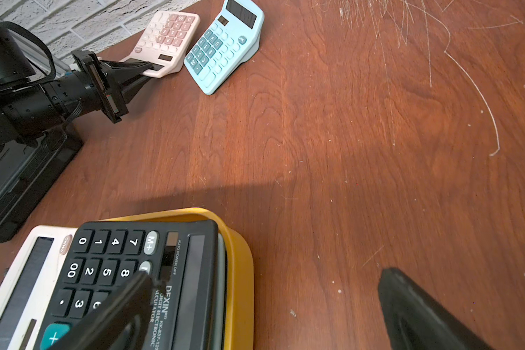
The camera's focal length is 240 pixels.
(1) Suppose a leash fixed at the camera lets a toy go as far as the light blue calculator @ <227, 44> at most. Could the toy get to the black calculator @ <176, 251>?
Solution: Yes
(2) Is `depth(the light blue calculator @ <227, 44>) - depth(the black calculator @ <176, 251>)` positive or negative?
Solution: Positive
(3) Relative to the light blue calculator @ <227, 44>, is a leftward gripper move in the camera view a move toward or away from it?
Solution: Toward
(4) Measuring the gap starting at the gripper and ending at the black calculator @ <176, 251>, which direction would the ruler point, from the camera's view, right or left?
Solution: Left
